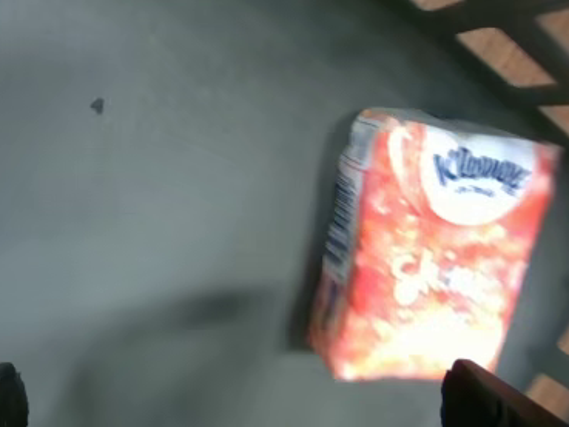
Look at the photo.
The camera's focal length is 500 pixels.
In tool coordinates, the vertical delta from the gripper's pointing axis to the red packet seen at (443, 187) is 2.2cm up.
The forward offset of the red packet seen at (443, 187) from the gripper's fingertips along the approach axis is 4.8cm.
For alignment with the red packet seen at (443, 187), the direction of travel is right.
